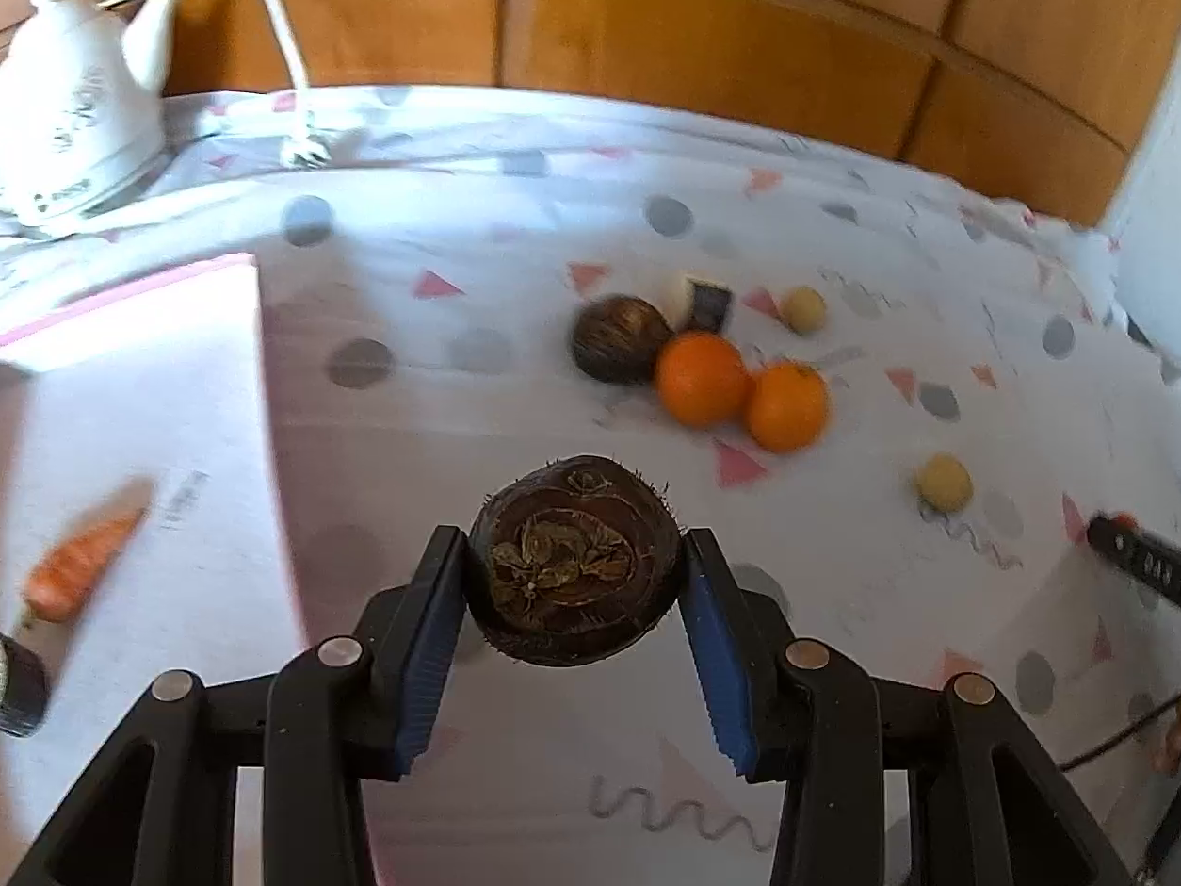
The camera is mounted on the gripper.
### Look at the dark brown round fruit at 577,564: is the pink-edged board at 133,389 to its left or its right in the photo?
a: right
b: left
b: left

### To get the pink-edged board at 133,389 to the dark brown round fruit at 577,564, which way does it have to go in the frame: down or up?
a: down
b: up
a: down

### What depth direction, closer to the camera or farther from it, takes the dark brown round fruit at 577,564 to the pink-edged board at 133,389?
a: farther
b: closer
a: farther

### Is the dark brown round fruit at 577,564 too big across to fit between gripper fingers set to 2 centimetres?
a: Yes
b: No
a: Yes

